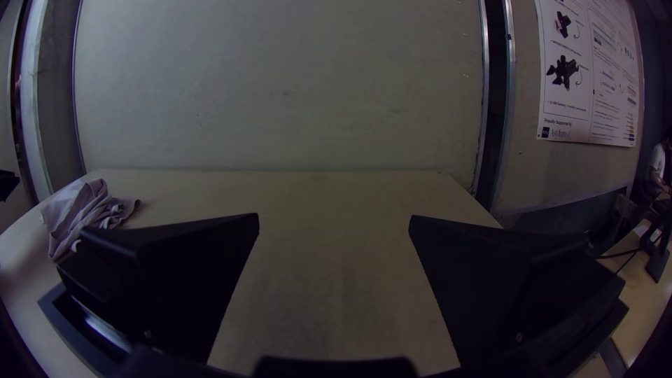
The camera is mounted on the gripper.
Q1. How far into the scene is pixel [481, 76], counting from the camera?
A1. 19.8 inches

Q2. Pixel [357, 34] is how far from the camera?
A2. 19.4 inches

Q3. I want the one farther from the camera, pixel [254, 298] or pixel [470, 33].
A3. pixel [470, 33]

